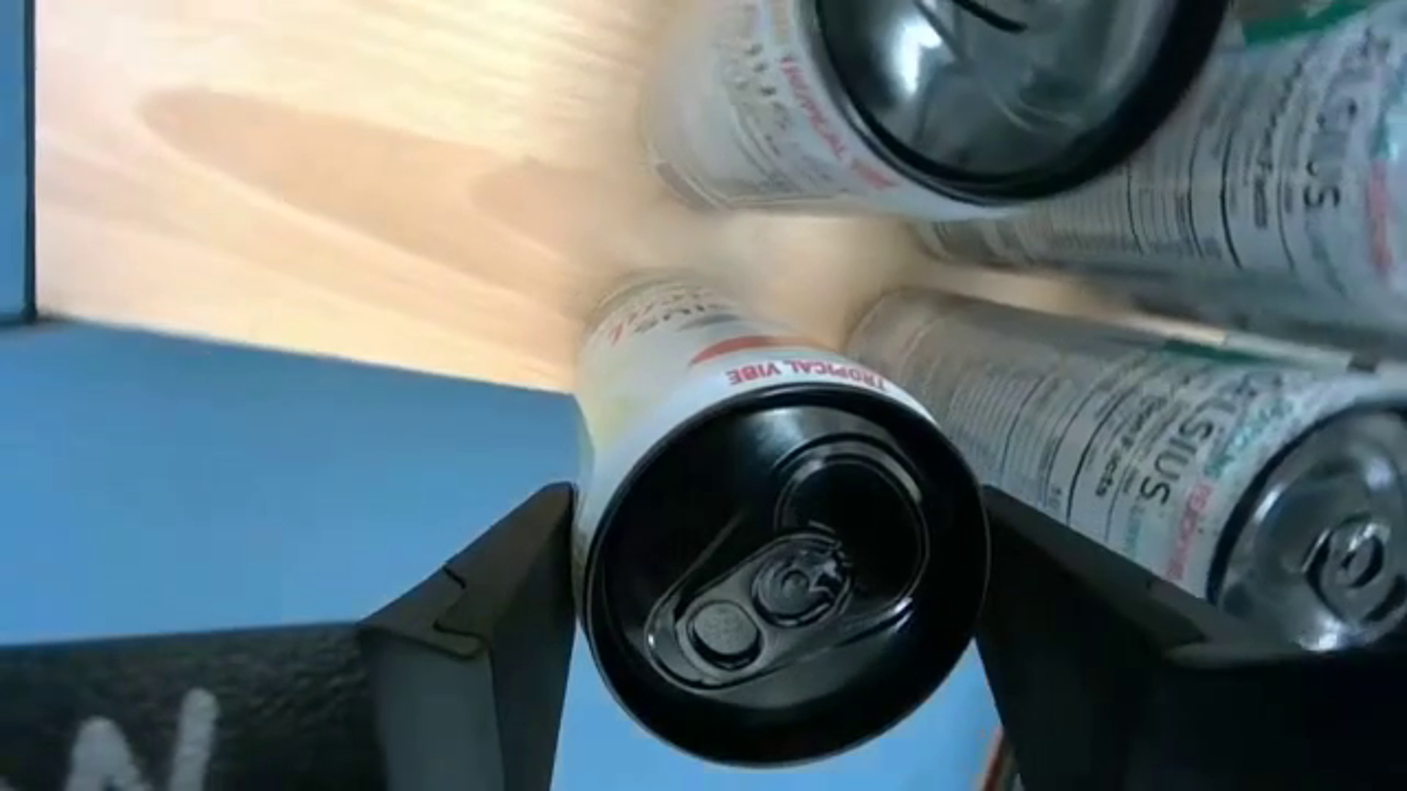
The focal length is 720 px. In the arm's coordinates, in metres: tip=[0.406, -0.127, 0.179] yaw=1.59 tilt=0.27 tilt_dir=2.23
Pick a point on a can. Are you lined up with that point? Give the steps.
Can: pixel (757, 559)
Where the gripper would land: (777, 520)
Error right in the picture ≈ -0.009 m
Error up in the picture ≈ 0.002 m
Picture right, in the arm's axes = (cos(yaw), sin(yaw)) = (cos(1.59), sin(1.59)) = (-0.019, 1.000)
Picture up, in the arm's axes = (-sin(yaw), cos(yaw)) = (-1.000, -0.019)
Move = error right × picture right + error up × picture up = -0.009 × (-0.019, 1.000) + 0.002 × (-1.000, -0.019) = (-0.002, -0.009) m
New position = tip + move = (0.406, -0.127) + (-0.002, -0.009) = (0.404, -0.136) m
Length of the move = √((-0.002)² + (-0.009)²) = 0.009 m
Lined up (within 0.02 m)? 0.009 < 0.02, so yes
